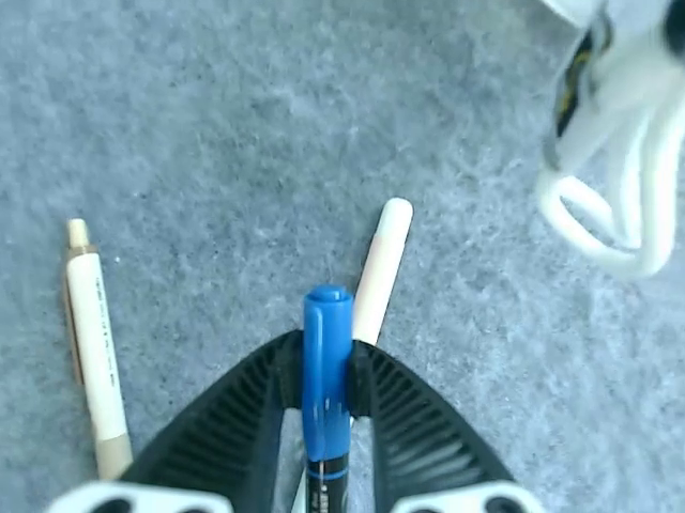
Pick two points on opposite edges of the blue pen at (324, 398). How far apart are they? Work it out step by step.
True size ~ 1.1 cm
Edge pixels: (302, 398), (346, 399)
Size in the image = sqrt((346 - 302)**2 + (399 - 398)**2) = 44 px
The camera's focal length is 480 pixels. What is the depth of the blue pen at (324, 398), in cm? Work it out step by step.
Distance from the camera = focal length * true size / size in the image = 480 * 1.1 / 44 = 12.0 cm
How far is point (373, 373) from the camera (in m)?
0.11
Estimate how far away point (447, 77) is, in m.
0.19
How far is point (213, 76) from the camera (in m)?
0.18
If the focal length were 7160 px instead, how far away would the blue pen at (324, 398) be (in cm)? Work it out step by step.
Distance from the camera = focal length * true size / size in the image = 7160 * 1.1 / 44 = 179.0 cm
